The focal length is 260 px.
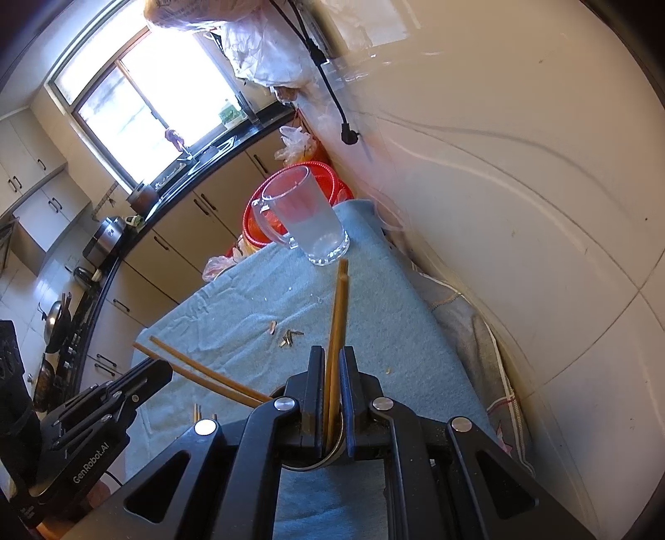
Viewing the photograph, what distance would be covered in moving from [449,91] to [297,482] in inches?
17.76

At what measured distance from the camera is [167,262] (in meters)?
1.45

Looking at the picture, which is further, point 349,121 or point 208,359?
point 349,121

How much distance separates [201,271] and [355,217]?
144.9cm

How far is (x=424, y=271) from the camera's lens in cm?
66.1

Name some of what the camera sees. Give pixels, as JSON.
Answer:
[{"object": "cup", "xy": [328, 460]}]

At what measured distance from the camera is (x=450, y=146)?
232mm

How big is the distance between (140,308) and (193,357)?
1.28m

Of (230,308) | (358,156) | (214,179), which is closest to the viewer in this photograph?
(230,308)

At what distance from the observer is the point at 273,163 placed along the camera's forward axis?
4.122 feet

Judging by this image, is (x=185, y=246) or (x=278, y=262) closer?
(x=278, y=262)

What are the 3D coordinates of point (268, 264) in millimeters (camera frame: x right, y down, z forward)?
(-116, -46, 496)

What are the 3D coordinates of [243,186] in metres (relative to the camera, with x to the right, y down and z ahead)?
(-0.468, -0.566, 1.298)

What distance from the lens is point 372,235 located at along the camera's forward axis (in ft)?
1.39

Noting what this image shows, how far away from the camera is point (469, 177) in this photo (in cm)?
23.7

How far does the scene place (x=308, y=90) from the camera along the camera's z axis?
2.051 ft

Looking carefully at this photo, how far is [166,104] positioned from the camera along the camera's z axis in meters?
1.21

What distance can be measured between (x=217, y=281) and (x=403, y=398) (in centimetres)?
46.5
